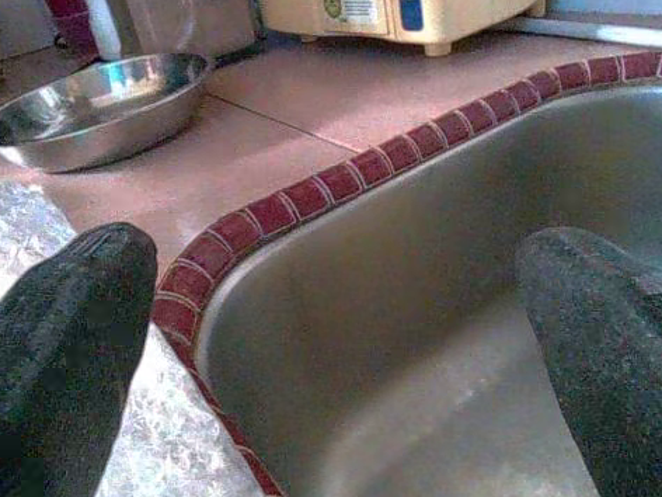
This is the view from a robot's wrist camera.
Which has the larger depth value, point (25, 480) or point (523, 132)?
point (523, 132)
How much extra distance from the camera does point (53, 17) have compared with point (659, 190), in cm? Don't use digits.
thirty-two centimetres
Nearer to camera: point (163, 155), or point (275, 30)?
point (163, 155)
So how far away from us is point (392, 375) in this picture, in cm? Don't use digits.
thirty-three centimetres
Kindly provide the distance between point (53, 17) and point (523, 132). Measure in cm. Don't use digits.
fifty-nine centimetres
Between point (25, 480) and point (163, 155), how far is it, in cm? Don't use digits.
thirty centimetres
